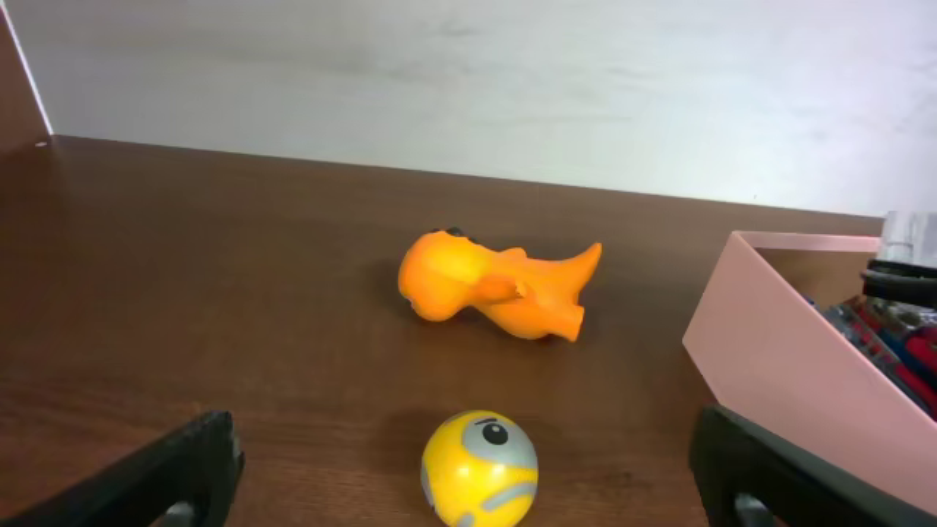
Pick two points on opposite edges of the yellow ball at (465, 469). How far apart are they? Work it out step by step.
Real size ≈ 5.4 cm
Edges: (422, 469), (536, 469)
Apparent size = 536 − 422 = 114 px
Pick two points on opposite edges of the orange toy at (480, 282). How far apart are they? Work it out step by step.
Real size ≈ 12.8 cm
Edges: (400, 274), (578, 292)
Apparent size = √((578 − 400)² + (292 − 274)²) = 179 px
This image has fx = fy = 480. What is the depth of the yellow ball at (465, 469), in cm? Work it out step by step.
Distance = focal length × real size / apparent size = 480 × 5.4 / 114 = 22.7 cm
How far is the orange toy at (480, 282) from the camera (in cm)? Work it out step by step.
Distance = focal length × real size / apparent size = 480 × 12.8 / 179 = 34.3 cm
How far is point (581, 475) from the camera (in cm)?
27.3
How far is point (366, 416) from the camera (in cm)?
29.3
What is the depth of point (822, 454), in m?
0.246
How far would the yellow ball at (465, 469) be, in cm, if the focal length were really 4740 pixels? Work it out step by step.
Distance = focal length × real size / apparent size = 4740 × 5.4 / 114 = 224.5 cm
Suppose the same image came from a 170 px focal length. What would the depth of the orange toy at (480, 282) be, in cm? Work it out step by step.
Distance = focal length × real size / apparent size = 170 × 12.8 / 179 = 12.2 cm
